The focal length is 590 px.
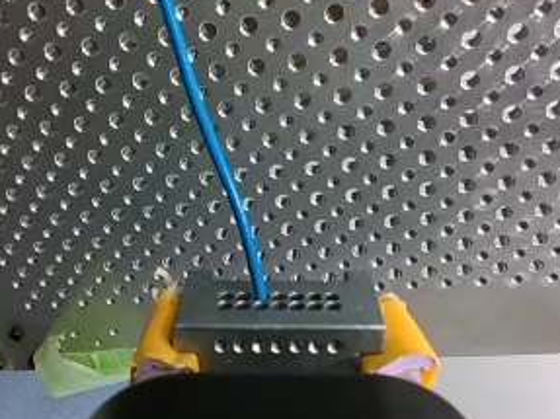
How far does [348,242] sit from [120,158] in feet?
0.458

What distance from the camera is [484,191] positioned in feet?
1.048

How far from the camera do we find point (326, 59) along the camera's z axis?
0.284 m

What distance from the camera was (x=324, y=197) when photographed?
13.11 inches

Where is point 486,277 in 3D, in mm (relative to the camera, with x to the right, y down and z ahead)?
(124, 41, 355)

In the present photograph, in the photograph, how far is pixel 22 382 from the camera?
1.650ft

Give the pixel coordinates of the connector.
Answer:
(276, 314)

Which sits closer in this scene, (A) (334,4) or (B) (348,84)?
(A) (334,4)

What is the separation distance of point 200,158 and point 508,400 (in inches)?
11.24

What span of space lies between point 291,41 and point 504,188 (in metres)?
0.138

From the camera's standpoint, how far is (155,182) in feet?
1.098

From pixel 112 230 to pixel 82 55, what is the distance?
0.367 ft

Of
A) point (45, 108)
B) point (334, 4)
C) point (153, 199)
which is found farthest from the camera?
point (153, 199)

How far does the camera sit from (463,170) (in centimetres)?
31.2

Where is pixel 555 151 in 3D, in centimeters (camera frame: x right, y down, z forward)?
(13.9, -3.0, 30.2)

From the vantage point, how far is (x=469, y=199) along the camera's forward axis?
0.323 meters

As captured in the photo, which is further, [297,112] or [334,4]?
[297,112]

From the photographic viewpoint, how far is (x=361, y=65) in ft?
0.933
